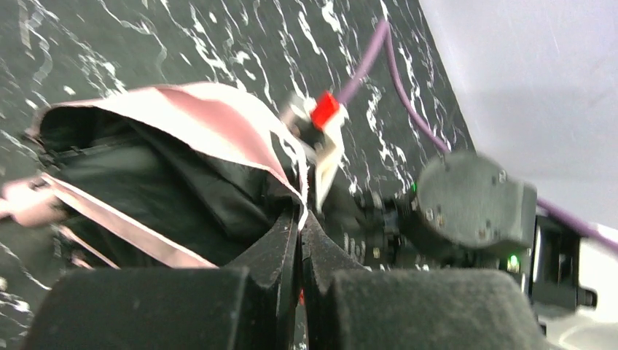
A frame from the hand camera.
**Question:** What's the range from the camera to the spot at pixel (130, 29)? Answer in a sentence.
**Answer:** It's 27.9 centimeters away.

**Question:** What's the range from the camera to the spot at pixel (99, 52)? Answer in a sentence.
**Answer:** It's 26.3 centimeters away.

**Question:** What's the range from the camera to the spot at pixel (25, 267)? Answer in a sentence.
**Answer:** It's 22.1 centimeters away.

